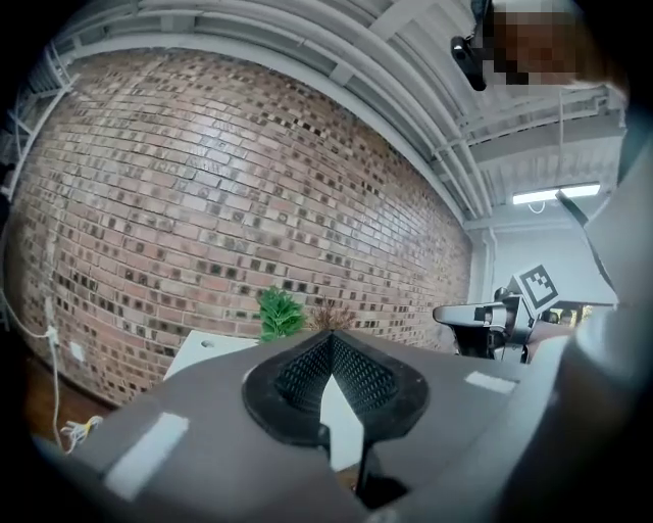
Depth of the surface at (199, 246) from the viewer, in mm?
approx. 514 millimetres
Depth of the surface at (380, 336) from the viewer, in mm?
approx. 1033 millimetres
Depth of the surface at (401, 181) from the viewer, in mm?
approx. 1169 millimetres
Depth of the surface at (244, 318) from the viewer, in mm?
approx. 604 millimetres
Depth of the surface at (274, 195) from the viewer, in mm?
approx. 669 millimetres
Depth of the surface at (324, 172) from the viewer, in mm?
approx. 801 millimetres
